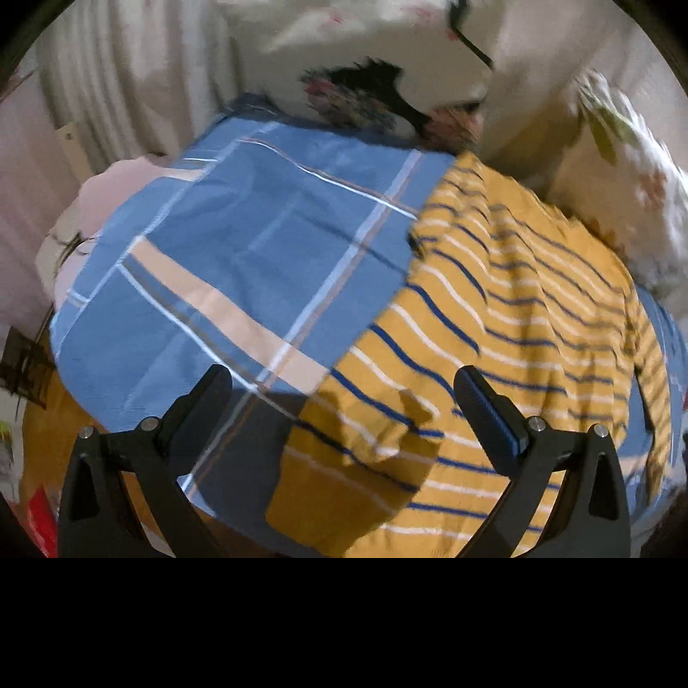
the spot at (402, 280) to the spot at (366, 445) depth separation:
0.086 m.
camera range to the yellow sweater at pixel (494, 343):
0.202 m.
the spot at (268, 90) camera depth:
0.326 m.
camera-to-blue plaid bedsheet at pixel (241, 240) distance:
0.243 m.
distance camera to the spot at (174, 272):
0.223 m.
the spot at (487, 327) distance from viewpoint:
0.209 m.
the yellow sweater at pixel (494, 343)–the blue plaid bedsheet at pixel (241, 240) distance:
0.255 m.
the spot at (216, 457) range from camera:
0.150 m.
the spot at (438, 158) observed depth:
0.333 m.
